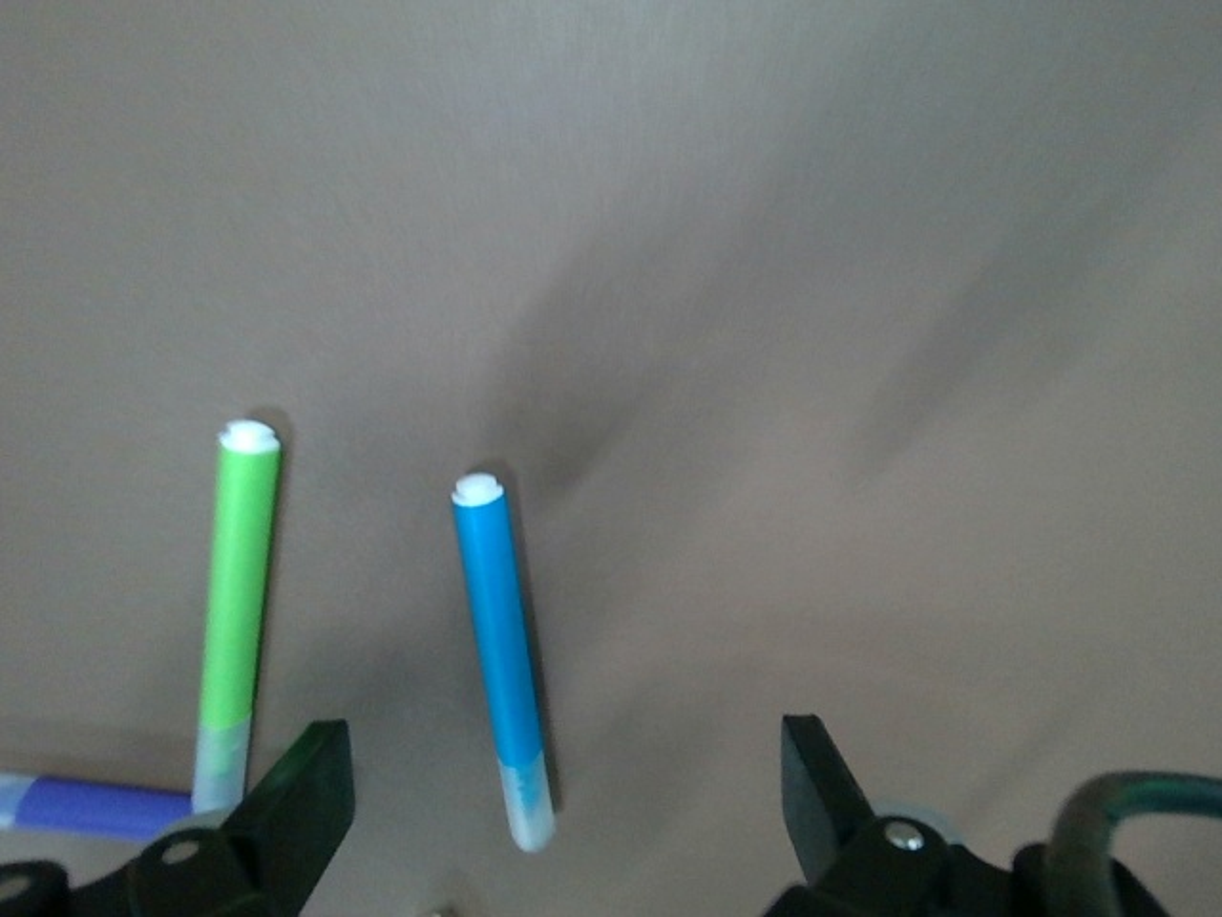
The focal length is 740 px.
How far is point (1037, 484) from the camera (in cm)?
23.1
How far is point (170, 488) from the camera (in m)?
0.211
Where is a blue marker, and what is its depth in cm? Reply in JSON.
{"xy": [482, 507], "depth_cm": 20.1}
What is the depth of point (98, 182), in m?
0.187
